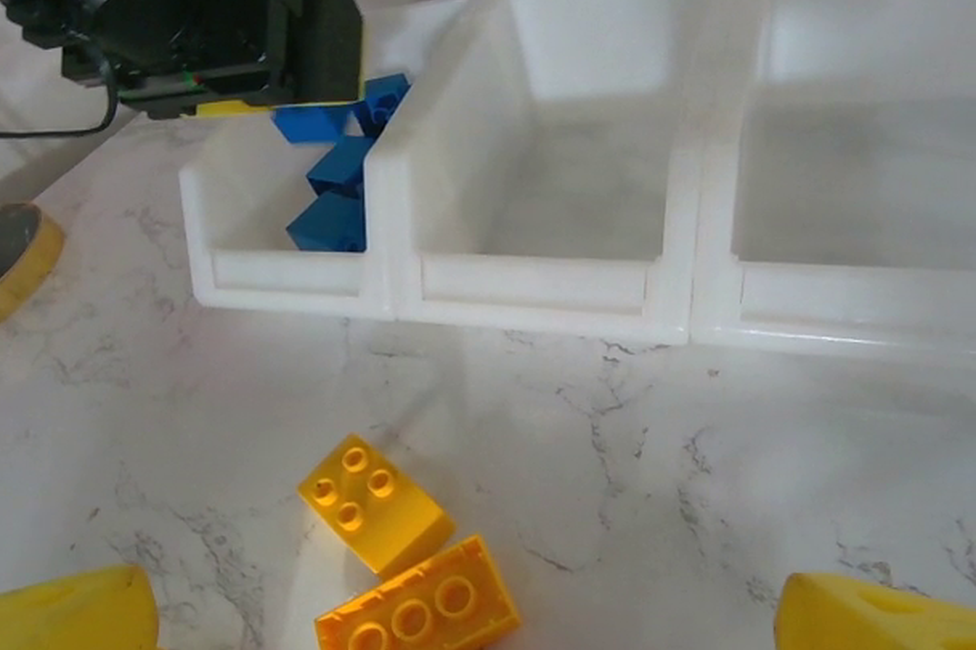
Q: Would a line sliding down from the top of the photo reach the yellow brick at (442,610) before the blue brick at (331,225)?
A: No.
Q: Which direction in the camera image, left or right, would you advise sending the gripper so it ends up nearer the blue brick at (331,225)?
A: Left.
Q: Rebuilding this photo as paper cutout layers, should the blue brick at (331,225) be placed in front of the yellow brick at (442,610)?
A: No.
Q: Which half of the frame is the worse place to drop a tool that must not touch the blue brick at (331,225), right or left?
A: Left.
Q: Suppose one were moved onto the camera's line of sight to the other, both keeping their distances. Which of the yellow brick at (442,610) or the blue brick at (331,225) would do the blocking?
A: The yellow brick.
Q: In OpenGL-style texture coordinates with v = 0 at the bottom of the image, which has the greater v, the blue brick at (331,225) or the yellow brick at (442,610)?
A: The blue brick.
